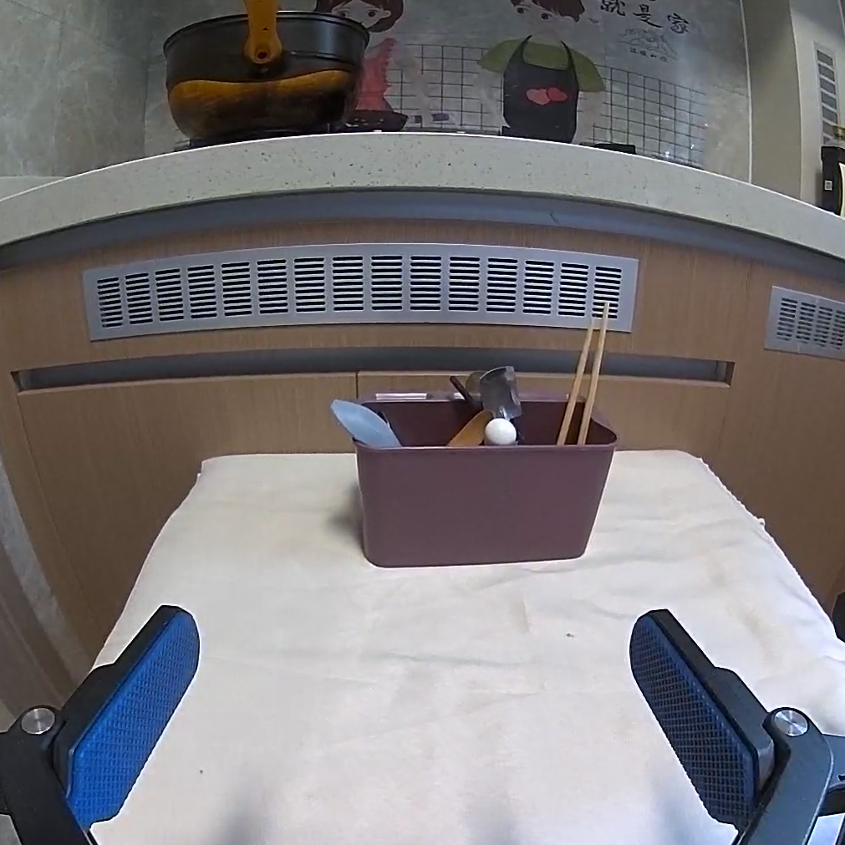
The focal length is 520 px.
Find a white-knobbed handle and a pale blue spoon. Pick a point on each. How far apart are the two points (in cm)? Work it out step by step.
White-knobbed handle: at (501, 431), depth ≈ 33.5 cm
Pale blue spoon: at (362, 422), depth ≈ 33.1 cm
Gap across the image ≈ 9.1 cm
Depth gap = 33.5 − 33.1 = 0.4 cm
Total distance = √(gap across the image² + depth gap²) = √(9.1² + 0.4²) = 9.1 cm
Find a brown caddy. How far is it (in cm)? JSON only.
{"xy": [486, 498], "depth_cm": 35.0}
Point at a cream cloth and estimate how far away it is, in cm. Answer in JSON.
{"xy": [410, 728], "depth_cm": 25.1}
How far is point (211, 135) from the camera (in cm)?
56.8
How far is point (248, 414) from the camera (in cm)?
52.2
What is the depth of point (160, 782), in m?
0.205
